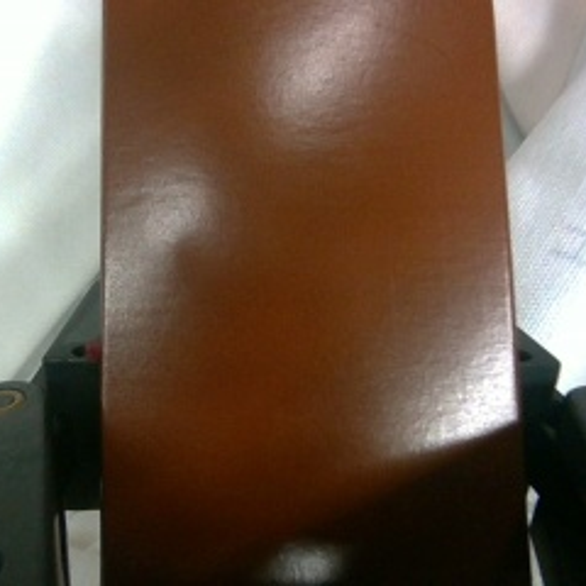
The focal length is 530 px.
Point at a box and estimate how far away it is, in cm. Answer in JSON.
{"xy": [308, 245], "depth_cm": 7.3}
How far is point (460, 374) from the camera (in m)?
0.071
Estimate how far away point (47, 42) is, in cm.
14.9
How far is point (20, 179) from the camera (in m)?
0.153
